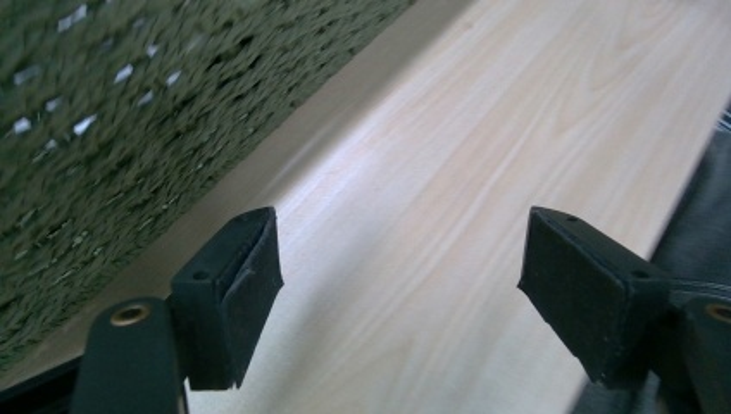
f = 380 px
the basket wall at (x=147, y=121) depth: 4 in.
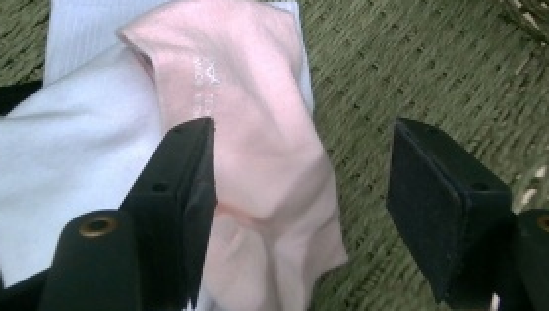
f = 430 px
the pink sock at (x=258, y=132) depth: 7 in.
